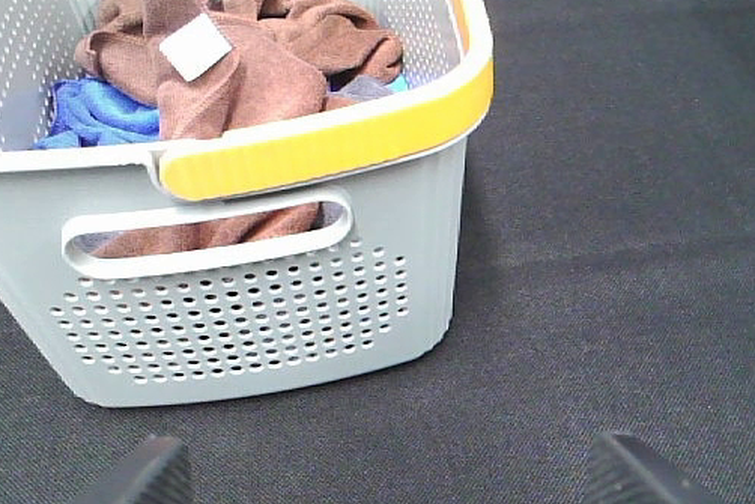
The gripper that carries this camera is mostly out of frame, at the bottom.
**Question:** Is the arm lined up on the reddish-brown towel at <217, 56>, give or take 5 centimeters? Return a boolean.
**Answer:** false

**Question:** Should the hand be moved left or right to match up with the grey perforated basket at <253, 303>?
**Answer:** left

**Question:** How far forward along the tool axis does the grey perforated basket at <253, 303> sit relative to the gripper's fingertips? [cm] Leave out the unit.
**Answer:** 23.3

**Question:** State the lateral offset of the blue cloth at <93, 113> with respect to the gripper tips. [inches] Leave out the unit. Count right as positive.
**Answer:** -7.1

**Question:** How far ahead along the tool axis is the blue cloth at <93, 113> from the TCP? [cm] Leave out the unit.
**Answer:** 39.1

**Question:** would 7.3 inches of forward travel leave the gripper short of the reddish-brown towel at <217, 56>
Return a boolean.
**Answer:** true

